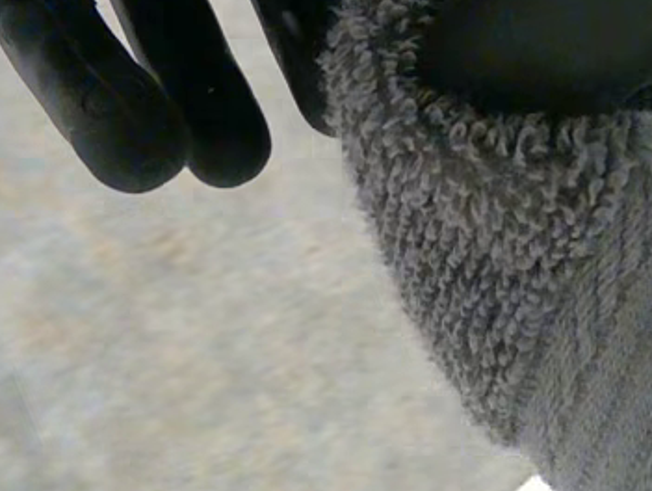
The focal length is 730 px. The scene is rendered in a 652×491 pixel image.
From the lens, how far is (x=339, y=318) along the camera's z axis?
74.9 centimetres

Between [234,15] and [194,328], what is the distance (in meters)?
0.33

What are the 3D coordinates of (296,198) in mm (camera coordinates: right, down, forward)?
(-30, -50, 756)

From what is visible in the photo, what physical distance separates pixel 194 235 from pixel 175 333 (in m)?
0.10

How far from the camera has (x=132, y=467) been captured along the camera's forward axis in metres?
0.72

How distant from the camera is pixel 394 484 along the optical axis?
2.428 feet

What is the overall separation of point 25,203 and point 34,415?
20.6 centimetres

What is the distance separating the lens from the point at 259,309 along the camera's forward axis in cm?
74.3

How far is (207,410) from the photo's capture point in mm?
731

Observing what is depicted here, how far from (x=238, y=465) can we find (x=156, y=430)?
0.09 metres

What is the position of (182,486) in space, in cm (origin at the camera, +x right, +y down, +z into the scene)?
(-13.7, 23.1, 72.3)

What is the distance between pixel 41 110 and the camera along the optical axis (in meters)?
0.74

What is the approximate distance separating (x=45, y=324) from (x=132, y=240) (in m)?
0.12

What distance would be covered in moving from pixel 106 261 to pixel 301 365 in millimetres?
220

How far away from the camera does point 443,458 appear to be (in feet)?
2.45

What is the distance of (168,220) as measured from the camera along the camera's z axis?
74.2 centimetres

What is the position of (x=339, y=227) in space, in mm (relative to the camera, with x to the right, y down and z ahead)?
(14, -19, 757)

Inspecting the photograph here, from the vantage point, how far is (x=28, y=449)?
0.71 m
